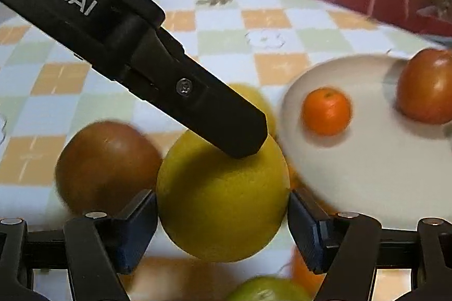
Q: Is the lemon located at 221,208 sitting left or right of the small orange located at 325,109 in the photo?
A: Left.
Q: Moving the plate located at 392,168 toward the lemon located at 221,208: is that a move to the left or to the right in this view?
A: Left.
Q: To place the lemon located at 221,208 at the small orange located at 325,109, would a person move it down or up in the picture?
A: Up.
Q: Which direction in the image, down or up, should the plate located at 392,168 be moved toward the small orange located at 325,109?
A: Up.
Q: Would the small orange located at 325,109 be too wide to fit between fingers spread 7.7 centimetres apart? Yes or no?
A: No.
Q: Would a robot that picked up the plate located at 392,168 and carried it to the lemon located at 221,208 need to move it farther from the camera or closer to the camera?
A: Closer.
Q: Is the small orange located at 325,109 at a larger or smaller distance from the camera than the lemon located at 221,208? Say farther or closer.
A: Farther.
